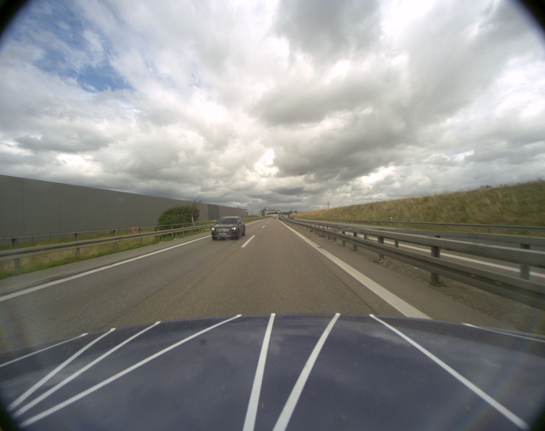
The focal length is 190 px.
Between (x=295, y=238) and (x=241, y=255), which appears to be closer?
(x=241, y=255)

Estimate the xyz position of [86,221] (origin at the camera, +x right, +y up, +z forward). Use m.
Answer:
(-59.18, -1.10, 60.48)

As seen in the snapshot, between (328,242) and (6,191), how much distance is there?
233 feet

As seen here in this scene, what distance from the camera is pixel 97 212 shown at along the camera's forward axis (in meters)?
63.6

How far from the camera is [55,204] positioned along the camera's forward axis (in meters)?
52.2

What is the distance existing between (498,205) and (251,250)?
104 ft

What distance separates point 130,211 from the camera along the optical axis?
257 ft

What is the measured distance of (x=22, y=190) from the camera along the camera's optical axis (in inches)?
1791

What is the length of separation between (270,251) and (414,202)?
138ft

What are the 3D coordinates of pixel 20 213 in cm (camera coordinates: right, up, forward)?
(-5968, 105, 4514)

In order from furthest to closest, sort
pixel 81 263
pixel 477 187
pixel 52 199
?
pixel 52 199, pixel 477 187, pixel 81 263

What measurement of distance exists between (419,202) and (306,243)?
125 feet

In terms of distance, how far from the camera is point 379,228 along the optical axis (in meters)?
24.8

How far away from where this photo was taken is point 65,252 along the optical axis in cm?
784

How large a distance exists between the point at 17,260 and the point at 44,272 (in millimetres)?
786

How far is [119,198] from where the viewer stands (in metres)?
72.6

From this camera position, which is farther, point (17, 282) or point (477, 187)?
point (477, 187)

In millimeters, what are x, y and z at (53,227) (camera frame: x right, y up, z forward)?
(-59193, -2638, 51542)

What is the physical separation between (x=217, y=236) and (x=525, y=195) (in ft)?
113

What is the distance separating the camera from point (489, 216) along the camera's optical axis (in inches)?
889

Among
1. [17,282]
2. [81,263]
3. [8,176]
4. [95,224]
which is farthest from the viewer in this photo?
[95,224]

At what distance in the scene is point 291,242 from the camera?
12.0 m

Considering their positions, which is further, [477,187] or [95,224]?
[95,224]
